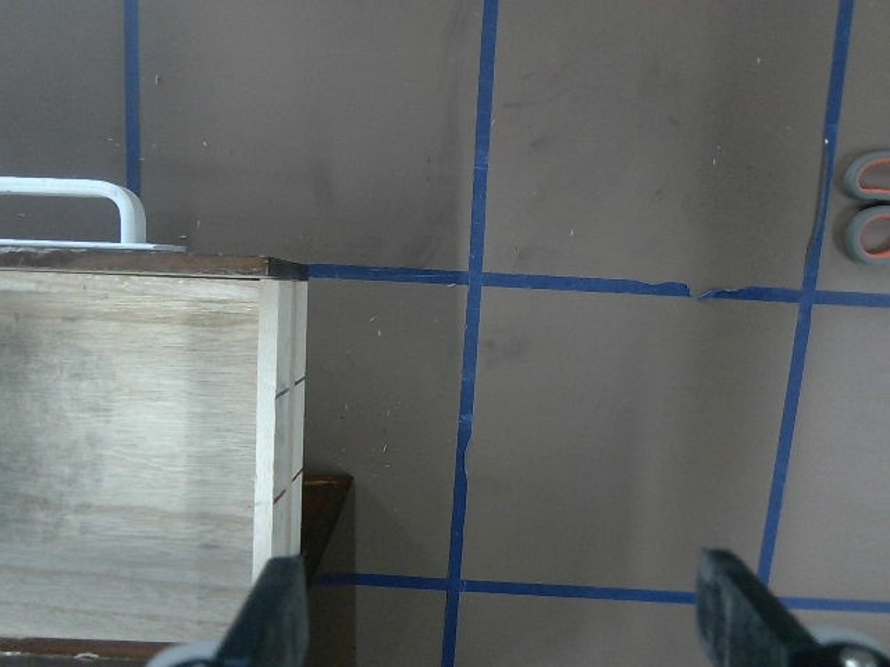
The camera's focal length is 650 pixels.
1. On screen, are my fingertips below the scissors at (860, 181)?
yes
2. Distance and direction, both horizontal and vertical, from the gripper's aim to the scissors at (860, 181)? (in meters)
right 0.271, up 0.135
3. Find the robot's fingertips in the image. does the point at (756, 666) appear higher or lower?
lower
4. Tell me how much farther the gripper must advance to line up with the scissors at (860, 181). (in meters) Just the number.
0.304
